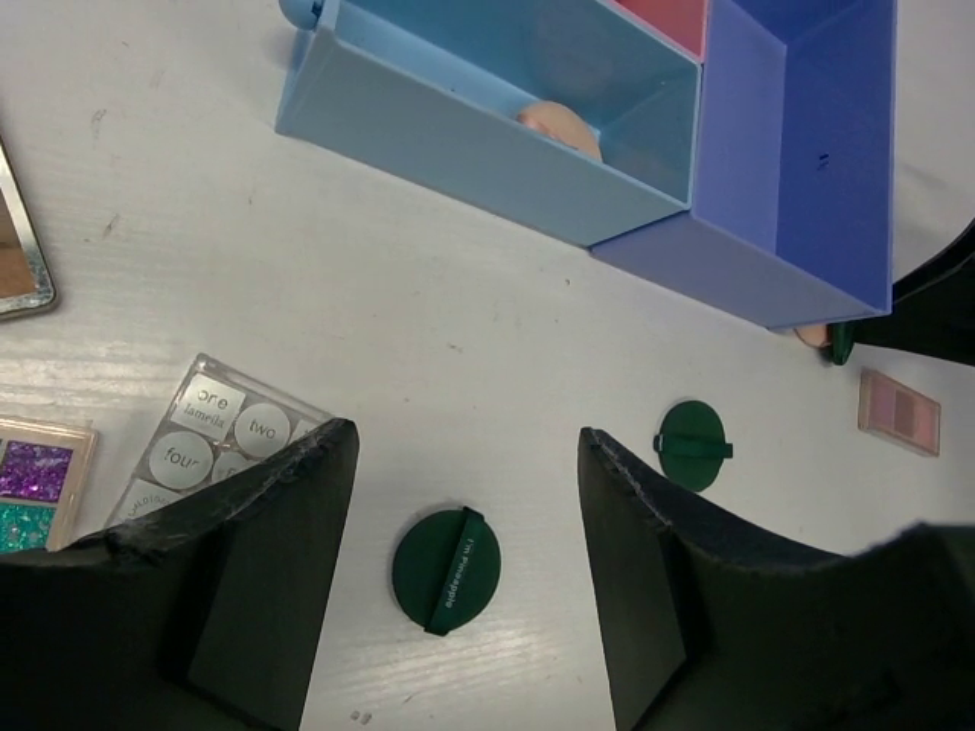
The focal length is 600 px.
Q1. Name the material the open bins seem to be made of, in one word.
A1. Plastic

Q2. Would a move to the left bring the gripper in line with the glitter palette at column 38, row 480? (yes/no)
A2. yes

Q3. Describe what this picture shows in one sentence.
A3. A black two-fingered gripper is over a white surface with round dark green pads, makeup palettes and colourful open bins.

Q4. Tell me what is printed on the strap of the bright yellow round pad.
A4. The pad is dark green; it says "I'm Pineapple".

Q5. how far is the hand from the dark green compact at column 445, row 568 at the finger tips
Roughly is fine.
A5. 0.13m

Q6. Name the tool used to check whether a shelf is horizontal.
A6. A spirit level

